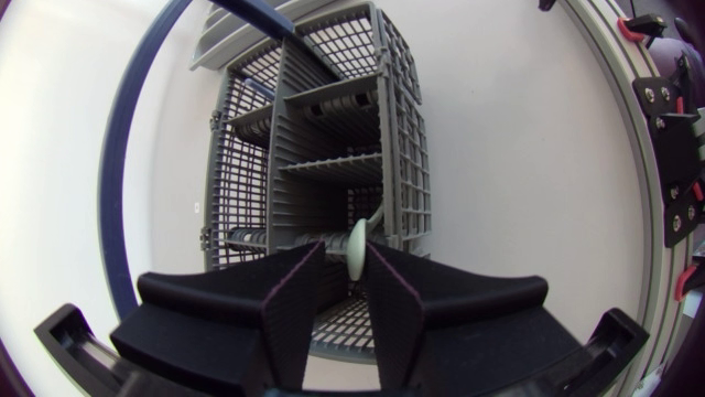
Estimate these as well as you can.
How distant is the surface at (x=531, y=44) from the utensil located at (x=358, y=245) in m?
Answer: 0.273
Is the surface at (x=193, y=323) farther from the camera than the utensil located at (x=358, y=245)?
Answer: no
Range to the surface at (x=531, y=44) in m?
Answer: 0.181
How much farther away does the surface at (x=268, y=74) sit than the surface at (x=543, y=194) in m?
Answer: 0.055
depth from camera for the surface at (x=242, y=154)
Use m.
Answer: 0.217
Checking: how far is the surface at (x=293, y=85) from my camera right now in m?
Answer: 0.172
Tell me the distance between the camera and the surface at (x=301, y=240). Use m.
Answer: 0.160
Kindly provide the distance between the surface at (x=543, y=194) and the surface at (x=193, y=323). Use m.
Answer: 0.244
